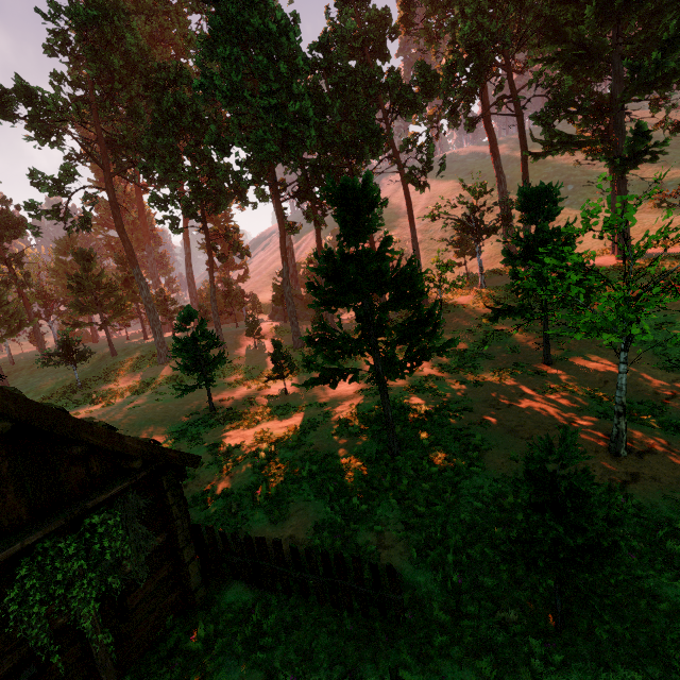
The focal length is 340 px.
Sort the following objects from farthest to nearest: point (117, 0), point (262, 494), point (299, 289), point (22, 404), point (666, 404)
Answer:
point (299, 289), point (117, 0), point (666, 404), point (262, 494), point (22, 404)

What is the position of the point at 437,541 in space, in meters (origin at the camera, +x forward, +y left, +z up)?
(7.83, -2.24, -4.64)

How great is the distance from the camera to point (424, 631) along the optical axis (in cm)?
611

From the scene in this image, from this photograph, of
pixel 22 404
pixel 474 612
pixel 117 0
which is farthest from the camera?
pixel 117 0

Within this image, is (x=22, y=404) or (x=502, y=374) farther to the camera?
(x=502, y=374)

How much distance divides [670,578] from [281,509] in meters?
8.85

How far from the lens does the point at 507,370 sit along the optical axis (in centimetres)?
1723

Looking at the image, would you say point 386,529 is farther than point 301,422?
No

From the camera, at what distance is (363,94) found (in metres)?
30.1

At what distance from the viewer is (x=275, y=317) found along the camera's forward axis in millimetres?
43500

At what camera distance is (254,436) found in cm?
1528

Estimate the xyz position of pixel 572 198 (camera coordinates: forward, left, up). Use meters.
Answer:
(47.28, -32.28, 19.73)

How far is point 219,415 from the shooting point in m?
18.5

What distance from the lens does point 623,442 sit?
9969 mm

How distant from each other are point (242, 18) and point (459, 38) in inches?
604

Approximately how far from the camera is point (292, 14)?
2842 centimetres

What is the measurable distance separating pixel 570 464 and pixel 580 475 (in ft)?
0.62

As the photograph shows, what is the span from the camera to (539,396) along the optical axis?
14.4 meters

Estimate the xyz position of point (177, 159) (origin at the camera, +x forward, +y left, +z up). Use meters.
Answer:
(29.06, 13.85, 15.39)

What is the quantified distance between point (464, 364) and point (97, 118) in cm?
3622

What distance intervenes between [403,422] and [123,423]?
1592 cm

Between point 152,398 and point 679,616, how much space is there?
26207 millimetres

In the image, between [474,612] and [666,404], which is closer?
[474,612]
